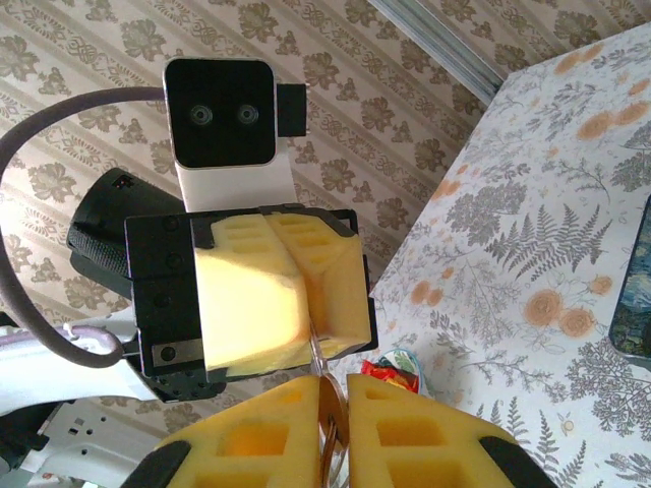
the surface at <265, 433> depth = 7cm.
nearest pick (the thin key at <329, 426>, the surface at <416, 326>) = The thin key at <329, 426>.
distance camera to the surface at <551, 409> = 33cm.
the surface at <182, 325> depth value = 16cm.
